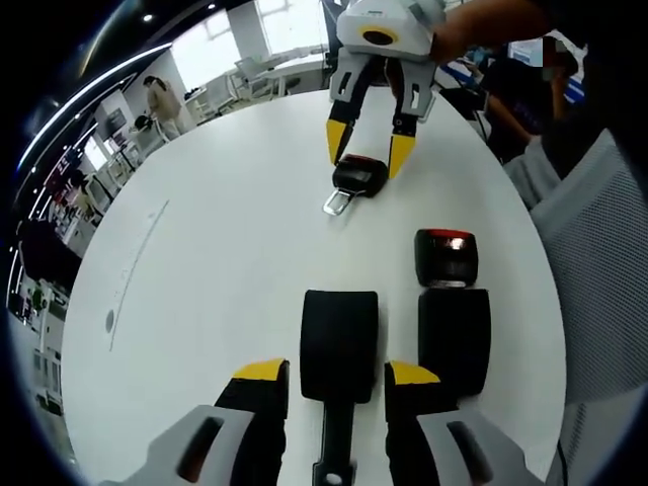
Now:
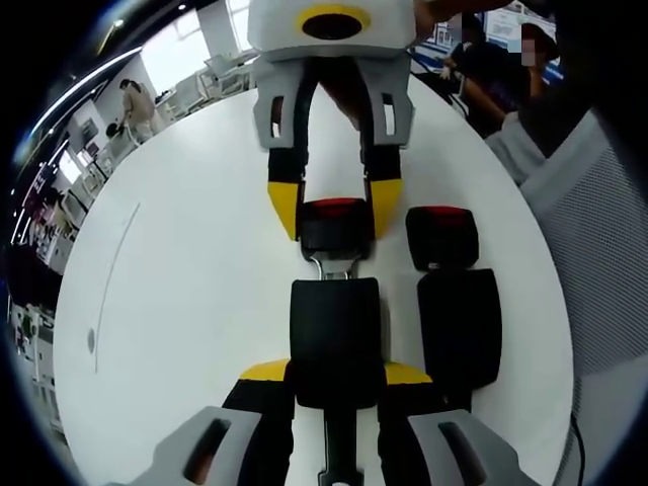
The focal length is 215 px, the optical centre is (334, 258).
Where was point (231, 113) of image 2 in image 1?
[264, 118]
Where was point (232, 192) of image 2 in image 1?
[261, 197]
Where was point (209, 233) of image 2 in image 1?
[237, 232]
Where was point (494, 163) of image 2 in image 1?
[509, 188]
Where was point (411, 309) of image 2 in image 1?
[411, 319]
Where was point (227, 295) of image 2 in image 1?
[249, 290]
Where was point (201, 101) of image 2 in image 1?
[231, 101]
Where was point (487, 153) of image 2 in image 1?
[503, 177]
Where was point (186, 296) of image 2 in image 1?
[211, 287]
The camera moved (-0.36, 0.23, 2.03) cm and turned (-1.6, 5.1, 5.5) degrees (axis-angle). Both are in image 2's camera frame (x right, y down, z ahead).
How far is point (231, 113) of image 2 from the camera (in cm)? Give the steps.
Match in image 1: (264, 118)
Lens distortion: too large to triangulate
Depth by eye ≈ 34.9 cm
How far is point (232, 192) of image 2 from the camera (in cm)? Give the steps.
Match in image 1: (261, 197)
Lens distortion: too large to triangulate
Depth by eye ≈ 21.1 cm
